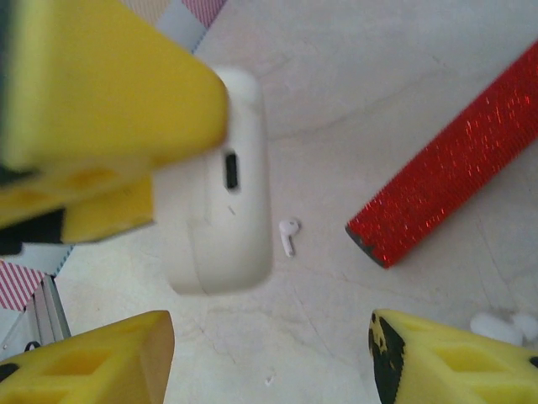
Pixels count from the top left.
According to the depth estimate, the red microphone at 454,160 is 7.3 inches from the camera.
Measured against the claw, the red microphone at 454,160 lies right.
